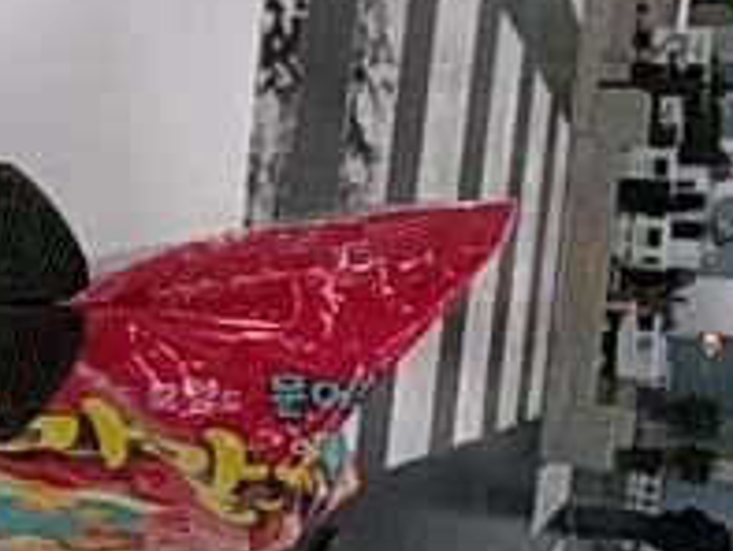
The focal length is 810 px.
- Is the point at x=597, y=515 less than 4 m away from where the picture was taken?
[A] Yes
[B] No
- [B]
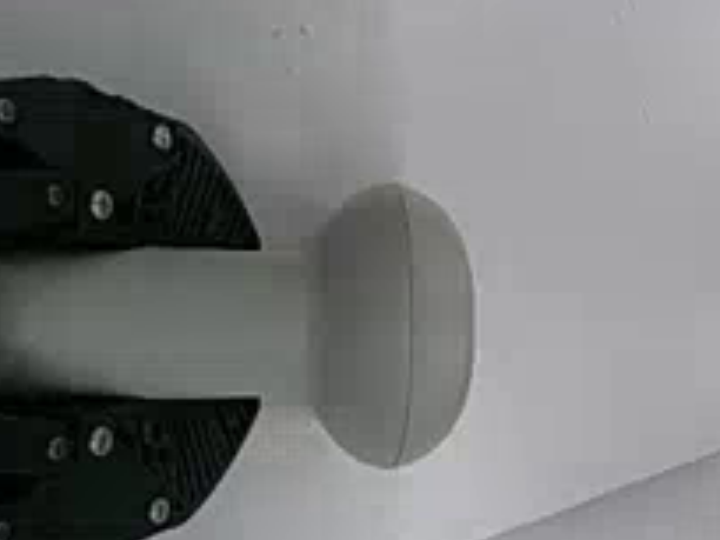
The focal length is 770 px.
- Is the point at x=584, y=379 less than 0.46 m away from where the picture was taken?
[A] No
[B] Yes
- [B]
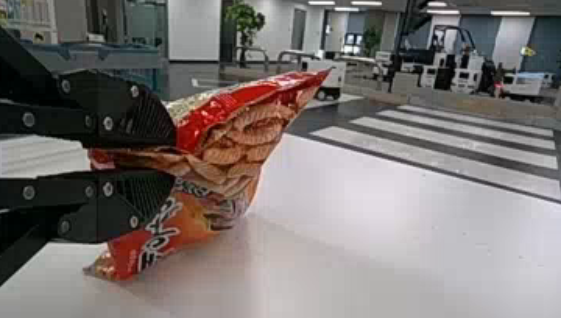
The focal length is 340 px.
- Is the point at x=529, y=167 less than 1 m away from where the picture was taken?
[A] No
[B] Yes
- [A]
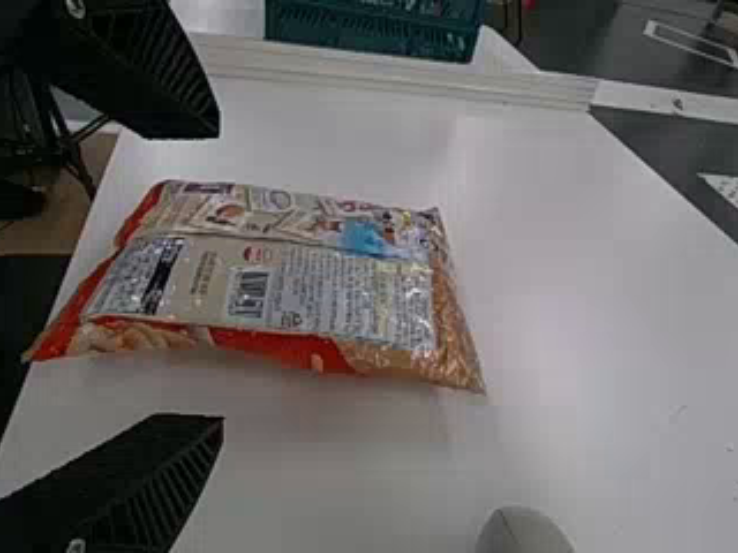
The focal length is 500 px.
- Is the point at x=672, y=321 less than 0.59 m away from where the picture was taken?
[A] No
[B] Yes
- [B]
